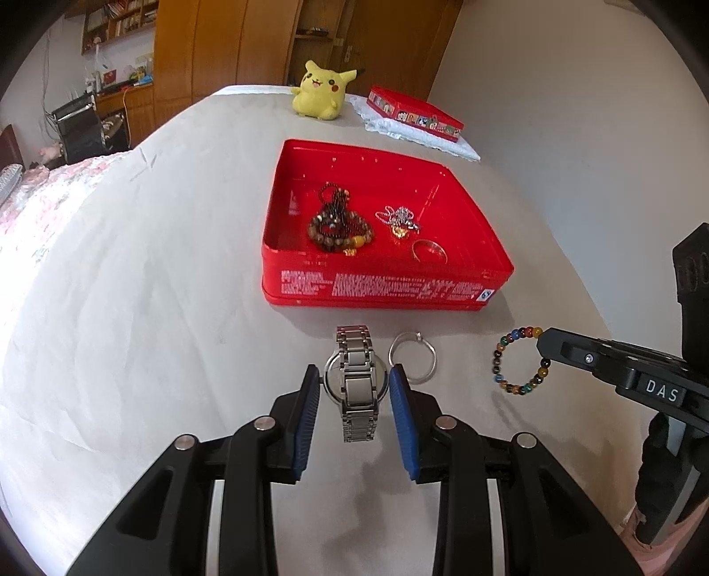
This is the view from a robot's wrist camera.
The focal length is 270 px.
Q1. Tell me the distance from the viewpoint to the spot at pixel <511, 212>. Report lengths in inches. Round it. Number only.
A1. 20

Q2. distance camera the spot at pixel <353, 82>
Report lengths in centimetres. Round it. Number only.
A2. 195

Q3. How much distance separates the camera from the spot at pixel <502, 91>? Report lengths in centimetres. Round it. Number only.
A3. 113

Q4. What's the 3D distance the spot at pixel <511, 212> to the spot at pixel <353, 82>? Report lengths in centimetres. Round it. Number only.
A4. 238

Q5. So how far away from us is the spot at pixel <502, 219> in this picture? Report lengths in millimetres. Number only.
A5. 469

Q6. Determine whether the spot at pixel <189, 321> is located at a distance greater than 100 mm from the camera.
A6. yes

